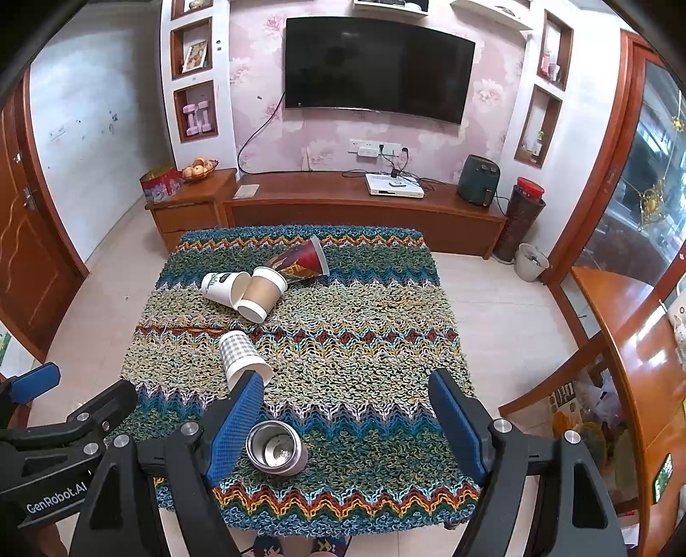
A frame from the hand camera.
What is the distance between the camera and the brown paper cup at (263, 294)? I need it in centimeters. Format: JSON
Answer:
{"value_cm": 44.5}
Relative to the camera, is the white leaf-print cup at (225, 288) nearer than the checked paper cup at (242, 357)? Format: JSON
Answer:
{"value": false}
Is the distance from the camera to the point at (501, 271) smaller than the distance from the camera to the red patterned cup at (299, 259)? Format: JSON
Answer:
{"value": false}
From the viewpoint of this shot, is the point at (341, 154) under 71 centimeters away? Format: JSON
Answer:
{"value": false}
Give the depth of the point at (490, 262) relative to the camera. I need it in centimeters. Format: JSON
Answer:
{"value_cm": 171.0}
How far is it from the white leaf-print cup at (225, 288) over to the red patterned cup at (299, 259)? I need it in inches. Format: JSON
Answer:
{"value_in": 5.9}
